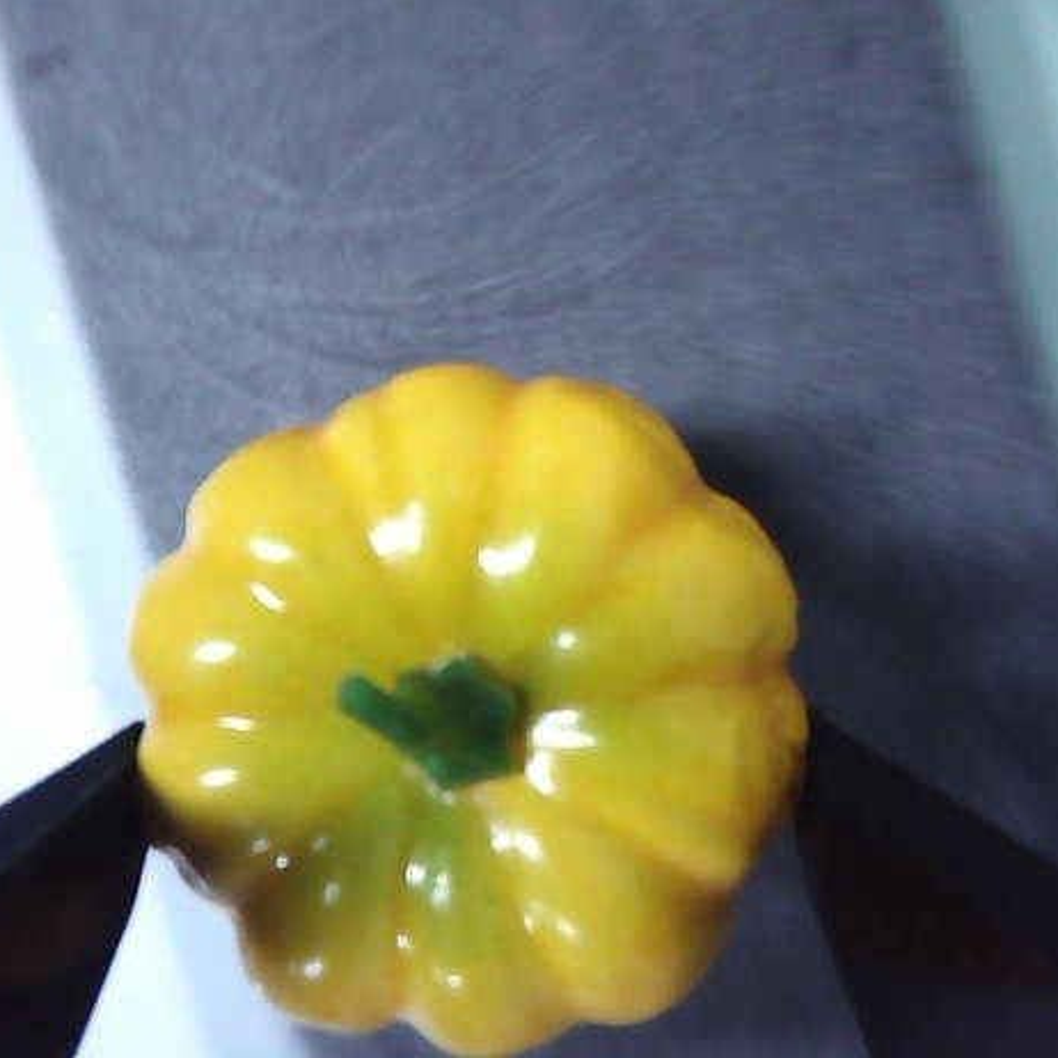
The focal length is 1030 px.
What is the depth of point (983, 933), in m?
0.080
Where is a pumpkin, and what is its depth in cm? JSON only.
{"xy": [463, 701], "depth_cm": 9.1}
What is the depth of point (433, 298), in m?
0.183
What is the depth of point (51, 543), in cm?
19.7
